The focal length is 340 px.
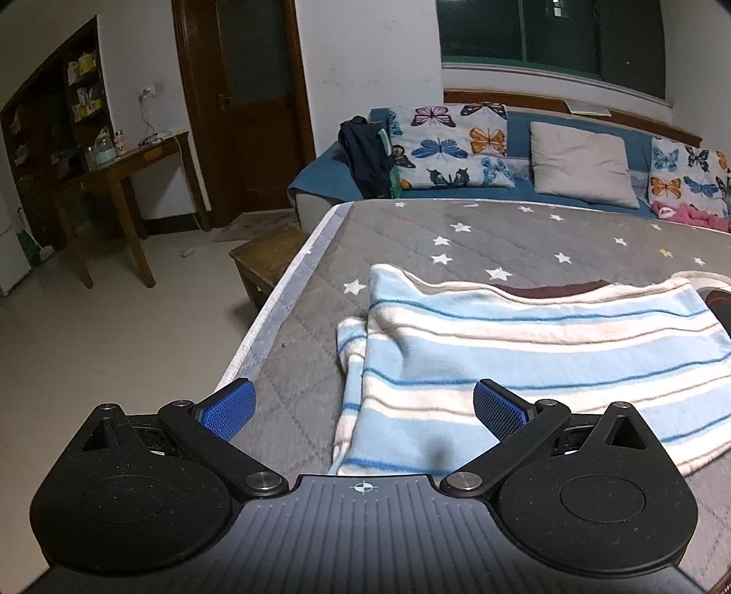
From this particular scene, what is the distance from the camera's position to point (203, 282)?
5.646ft

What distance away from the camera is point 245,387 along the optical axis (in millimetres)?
119

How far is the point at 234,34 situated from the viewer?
1610 millimetres

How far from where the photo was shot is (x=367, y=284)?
0.35m

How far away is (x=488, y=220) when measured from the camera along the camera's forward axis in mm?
449

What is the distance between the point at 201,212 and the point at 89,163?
3.196 ft

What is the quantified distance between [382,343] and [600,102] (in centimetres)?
272.6

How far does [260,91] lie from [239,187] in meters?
0.73

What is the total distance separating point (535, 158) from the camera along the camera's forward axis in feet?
4.80

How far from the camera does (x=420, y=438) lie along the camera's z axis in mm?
187

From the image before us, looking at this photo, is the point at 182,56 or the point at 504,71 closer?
the point at 182,56

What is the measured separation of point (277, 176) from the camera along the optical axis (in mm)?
2179

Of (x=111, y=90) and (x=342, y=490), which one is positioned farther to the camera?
(x=111, y=90)

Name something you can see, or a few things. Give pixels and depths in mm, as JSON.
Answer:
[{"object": "dark brown cloth", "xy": [548, 289], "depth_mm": 314}, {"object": "low wooden stool", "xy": [270, 256], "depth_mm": 1007}, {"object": "grey star-patterned table cover", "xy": [502, 238], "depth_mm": 407}, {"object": "wooden desk", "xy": [132, 164], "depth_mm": 1457}, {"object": "blue-and-white striped garment", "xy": [525, 347], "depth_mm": 245}]

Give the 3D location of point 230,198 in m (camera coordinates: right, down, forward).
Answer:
(-0.956, -0.752, 2.257)

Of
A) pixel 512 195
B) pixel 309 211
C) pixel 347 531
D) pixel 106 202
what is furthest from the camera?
pixel 106 202

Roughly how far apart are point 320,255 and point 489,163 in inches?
52.58

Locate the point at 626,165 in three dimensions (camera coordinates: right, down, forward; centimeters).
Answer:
(138.1, -72.1, 130.0)
